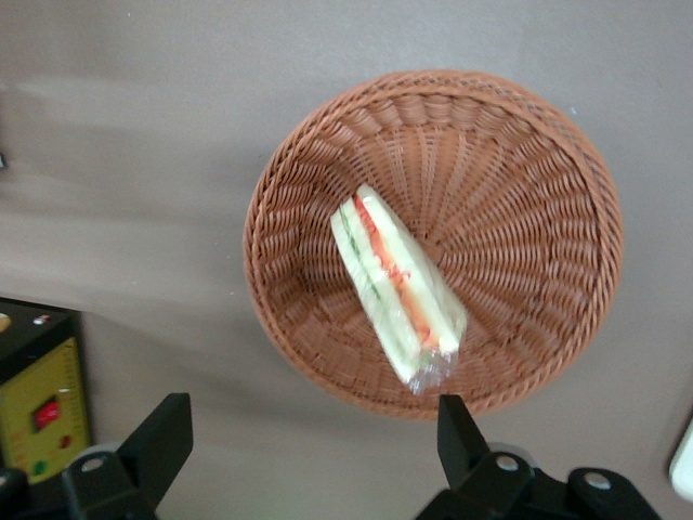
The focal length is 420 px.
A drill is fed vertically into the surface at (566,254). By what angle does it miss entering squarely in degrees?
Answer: 65 degrees
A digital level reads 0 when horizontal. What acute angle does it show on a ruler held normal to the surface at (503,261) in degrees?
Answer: 84 degrees
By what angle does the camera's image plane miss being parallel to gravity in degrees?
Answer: 69 degrees
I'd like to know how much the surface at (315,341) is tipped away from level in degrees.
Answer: 57 degrees
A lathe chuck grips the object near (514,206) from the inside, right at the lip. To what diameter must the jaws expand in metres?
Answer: 0.27 meters
